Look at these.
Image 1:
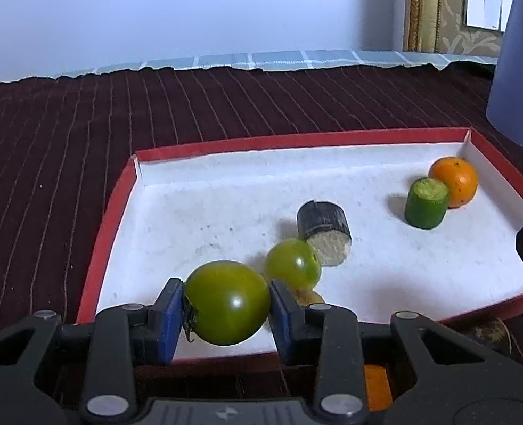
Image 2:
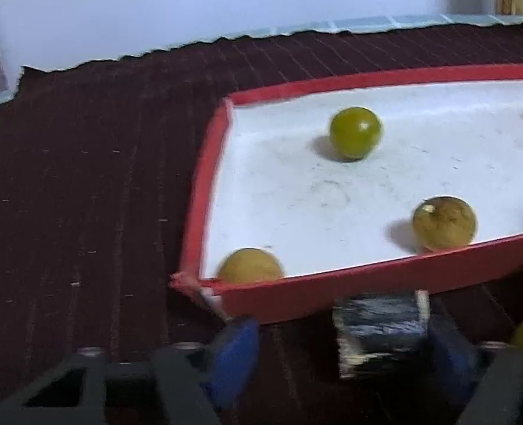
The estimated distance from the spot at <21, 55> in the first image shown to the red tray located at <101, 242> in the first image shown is 93.2cm.
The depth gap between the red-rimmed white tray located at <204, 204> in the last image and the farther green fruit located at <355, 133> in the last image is 4.5cm.
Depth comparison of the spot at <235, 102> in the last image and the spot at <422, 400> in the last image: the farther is the spot at <235, 102> in the last image.
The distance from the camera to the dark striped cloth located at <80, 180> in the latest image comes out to 33.0cm.
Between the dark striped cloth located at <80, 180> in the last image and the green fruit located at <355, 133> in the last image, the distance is 21.3cm.
